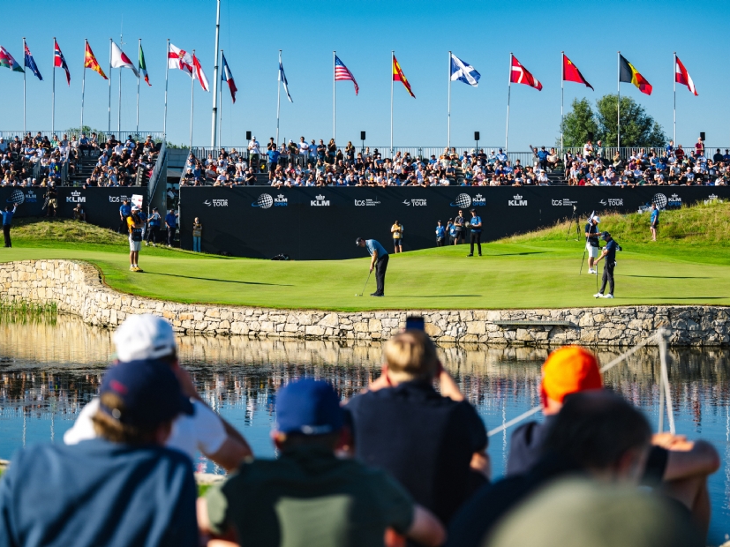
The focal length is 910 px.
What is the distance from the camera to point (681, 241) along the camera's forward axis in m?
38.0

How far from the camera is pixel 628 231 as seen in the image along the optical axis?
3842 centimetres

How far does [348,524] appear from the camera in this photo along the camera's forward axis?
308 cm

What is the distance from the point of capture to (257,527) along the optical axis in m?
3.15

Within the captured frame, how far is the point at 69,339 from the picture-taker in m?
21.3

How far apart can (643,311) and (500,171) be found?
2342 centimetres

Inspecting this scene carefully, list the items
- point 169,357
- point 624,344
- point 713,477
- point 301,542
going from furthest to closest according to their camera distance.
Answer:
point 624,344 > point 713,477 > point 169,357 > point 301,542

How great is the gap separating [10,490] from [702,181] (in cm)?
4270

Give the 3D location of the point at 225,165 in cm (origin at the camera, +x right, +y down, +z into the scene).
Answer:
(-659, -511, 4310)

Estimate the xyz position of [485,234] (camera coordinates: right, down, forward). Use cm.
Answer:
(549, -180, 4157)

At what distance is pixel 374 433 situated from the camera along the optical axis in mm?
4179

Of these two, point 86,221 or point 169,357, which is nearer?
point 169,357

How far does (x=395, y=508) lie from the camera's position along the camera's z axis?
3.12 m

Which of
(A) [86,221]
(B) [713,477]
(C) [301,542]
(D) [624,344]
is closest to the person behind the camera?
(C) [301,542]

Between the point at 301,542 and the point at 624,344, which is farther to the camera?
the point at 624,344

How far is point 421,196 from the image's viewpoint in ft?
136

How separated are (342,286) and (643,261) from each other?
10.4m

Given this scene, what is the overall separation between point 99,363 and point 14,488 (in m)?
14.8

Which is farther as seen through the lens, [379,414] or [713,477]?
[713,477]

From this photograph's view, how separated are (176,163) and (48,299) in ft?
63.6

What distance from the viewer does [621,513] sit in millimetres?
1792

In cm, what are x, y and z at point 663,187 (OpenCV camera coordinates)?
(1347, -389, 4096)

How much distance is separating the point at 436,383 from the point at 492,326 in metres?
8.43
